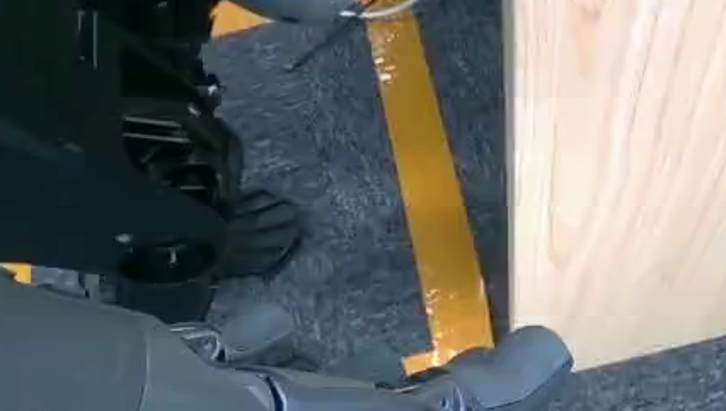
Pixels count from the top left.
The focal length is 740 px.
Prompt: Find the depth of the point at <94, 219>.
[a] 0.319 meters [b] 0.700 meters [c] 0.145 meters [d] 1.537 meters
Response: a

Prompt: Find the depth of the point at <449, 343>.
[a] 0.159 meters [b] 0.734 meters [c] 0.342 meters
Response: b

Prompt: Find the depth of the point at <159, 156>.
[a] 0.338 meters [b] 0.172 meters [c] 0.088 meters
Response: a

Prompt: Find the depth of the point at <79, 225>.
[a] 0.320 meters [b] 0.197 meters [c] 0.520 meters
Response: a

